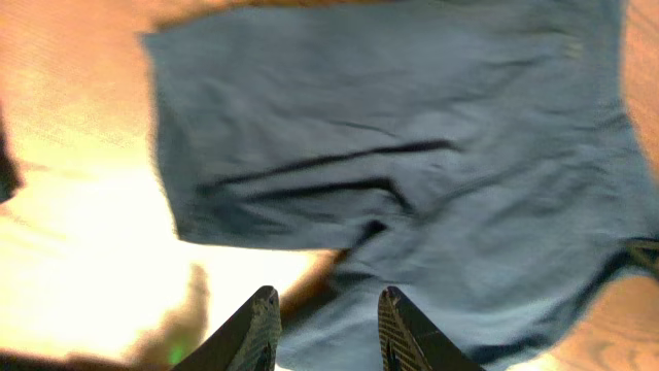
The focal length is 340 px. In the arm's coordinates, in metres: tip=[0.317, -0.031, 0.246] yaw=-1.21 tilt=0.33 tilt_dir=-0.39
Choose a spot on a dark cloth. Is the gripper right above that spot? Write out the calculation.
Dark cloth: at (402, 132)
Going straight down, the gripper lands at: (272, 166)
Offset right in the image: about 0.137 m
Offset up in the image: about 0.034 m
Image right, in the arm's axes = (cos(yaw), sin(yaw)) = (cos(-1.21), sin(-1.21)) = (0.353, -0.936)
Image up, in the arm's axes = (-sin(yaw), cos(yaw)) = (0.936, 0.353)
Move = offset right * image right + offset up * image up = 0.137 * (0.353, -0.936) + 0.034 * (0.936, 0.353) = (0.080, -0.116) m
Target = tip + move = (0.317, -0.031) + (0.080, -0.116) = (0.397, -0.147) m
Length of the move = sqrt(0.080^2 + (-0.116)^2) = 0.141 m
Lined up (within 0.02 m)? 0.141 >= 0.02, so no
